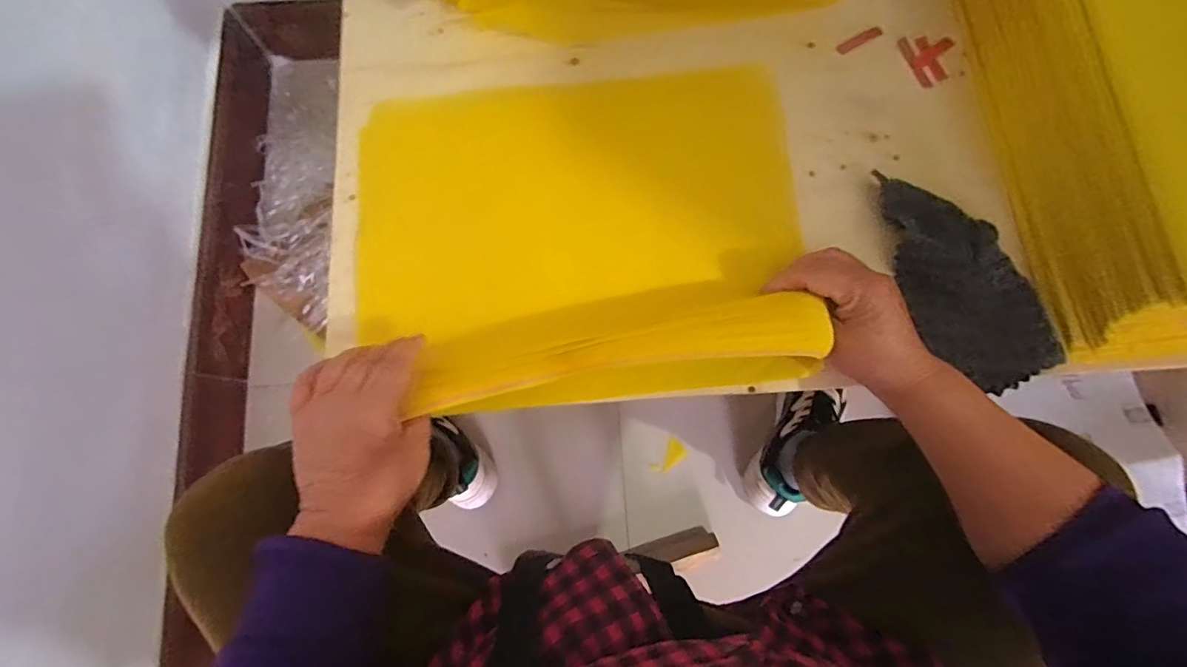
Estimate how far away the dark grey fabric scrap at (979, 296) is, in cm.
40.2
